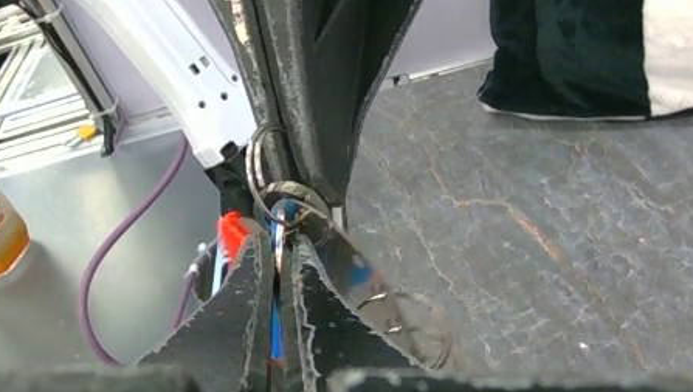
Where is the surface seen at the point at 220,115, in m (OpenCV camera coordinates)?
(-0.094, -0.060, 0.493)

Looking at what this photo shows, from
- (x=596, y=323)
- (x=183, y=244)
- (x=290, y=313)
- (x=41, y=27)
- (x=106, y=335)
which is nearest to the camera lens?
(x=290, y=313)

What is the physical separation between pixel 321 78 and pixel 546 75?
528 millimetres

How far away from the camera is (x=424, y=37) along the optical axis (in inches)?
32.30

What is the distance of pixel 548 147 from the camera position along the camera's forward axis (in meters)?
0.635

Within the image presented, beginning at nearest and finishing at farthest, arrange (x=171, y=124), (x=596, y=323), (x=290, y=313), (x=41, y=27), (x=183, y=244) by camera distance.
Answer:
(x=290, y=313) < (x=596, y=323) < (x=183, y=244) < (x=41, y=27) < (x=171, y=124)

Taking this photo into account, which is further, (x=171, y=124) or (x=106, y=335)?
(x=171, y=124)

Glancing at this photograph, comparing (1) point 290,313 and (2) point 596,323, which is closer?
(1) point 290,313

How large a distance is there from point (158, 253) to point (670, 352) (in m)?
0.455

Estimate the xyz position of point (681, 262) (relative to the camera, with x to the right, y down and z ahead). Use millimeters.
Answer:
(244, 48, 515)

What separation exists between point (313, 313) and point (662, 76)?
0.576 m

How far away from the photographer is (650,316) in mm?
490

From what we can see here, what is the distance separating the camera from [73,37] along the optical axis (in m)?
0.769

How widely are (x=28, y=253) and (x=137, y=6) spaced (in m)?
0.382

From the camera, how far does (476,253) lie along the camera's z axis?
1.871 feet

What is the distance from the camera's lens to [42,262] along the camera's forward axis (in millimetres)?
708

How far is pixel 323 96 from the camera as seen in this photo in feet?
0.517

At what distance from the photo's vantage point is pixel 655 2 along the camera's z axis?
1.826 feet

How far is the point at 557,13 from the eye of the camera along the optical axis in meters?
0.610

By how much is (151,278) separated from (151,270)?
10mm

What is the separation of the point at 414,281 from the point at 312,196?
422mm

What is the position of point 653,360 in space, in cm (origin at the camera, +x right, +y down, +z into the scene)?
(20.3, 10.9, 46.8)

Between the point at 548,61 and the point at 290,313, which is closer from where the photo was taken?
the point at 290,313
